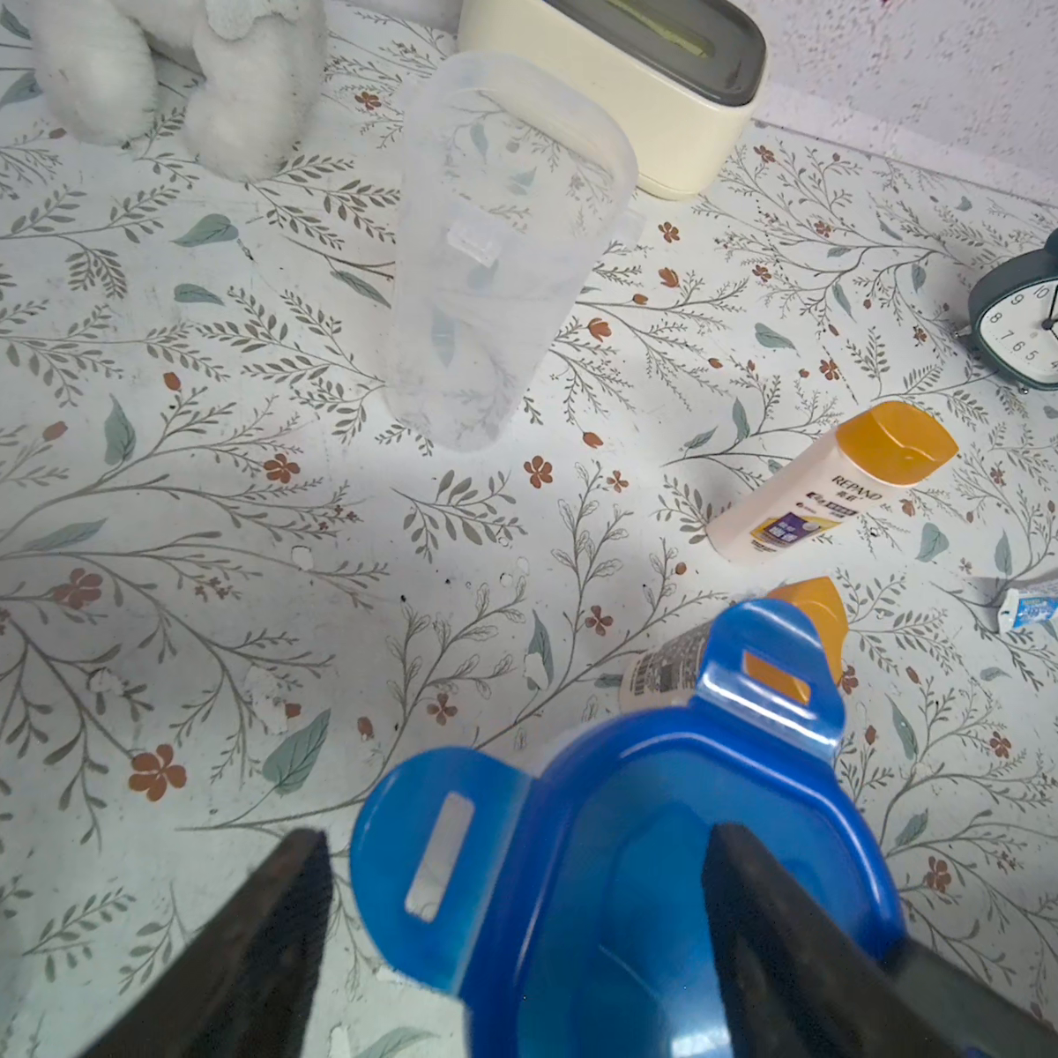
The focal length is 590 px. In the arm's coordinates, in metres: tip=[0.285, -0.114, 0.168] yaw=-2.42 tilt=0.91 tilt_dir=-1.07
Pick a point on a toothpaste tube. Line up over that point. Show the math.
Toothpaste tube: pixel (1034, 604)
Going straight down, the gripper lands at: (421, 824)
Gap right in the picture ≈ 0.354 m
Gap up in the picture ≈ 0.110 m
Picture right, in the arm's axes = (cos(yaw), sin(yaw)) = (cos(-2.42), sin(-2.42)) = (-0.751, -0.661)
Picture up, in the arm's axes = (-sin(yaw), cos(yaw)) = (0.661, -0.751)
Move = gap right × picture right + gap up × picture up = 0.354 × (-0.751, -0.661) + 0.110 × (0.661, -0.751) = (-0.193, -0.317) m
New position = tip + move = (0.285, -0.114) + (-0.193, -0.317) = (0.092, -0.431) m
Length of the move = √((-0.193)² + (-0.317)²) = 0.371 m
Already lined up (within 0.02 m)? 0.371 ≥ 0.02, so no
